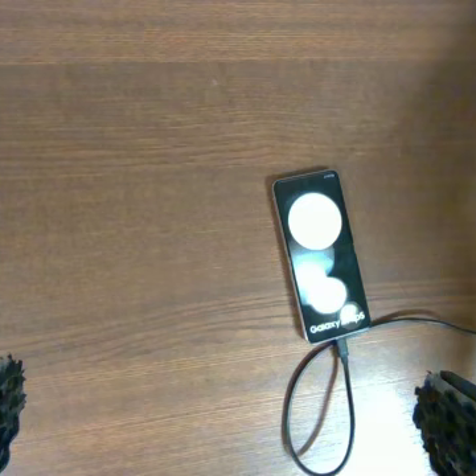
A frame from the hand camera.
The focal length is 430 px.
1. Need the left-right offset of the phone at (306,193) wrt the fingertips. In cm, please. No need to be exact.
With respect to the gripper tips, the lateral displacement of the phone at (306,193) is 8cm right.
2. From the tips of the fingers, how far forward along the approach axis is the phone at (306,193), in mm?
The gripper's remaining advance to be level with the phone at (306,193) is 333mm.
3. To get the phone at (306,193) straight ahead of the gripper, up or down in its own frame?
In gripper coordinates, pointing straight at the phone at (306,193) requires the gripper to move down.
